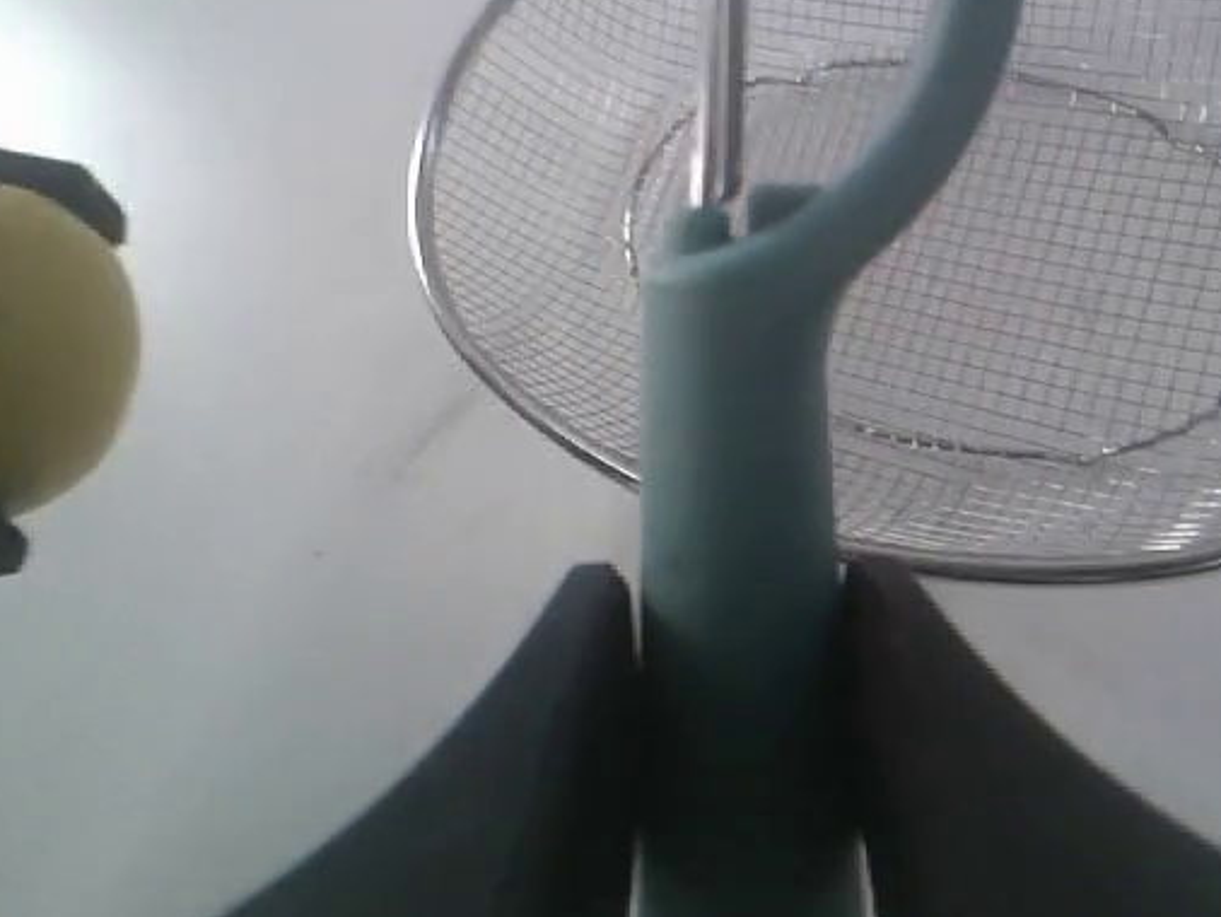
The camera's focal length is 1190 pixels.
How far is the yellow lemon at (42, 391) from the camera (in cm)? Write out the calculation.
Actual span: about 5.0 cm
Endpoints: (42, 196), (42, 503)
Span in the image = 503 - 196 = 307 px
Depth = focal length * actual span / span in the image = 1190 * 5.0 / 307 = 19.4 cm
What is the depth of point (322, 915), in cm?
6.4
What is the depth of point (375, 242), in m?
0.45
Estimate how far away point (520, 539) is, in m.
0.38
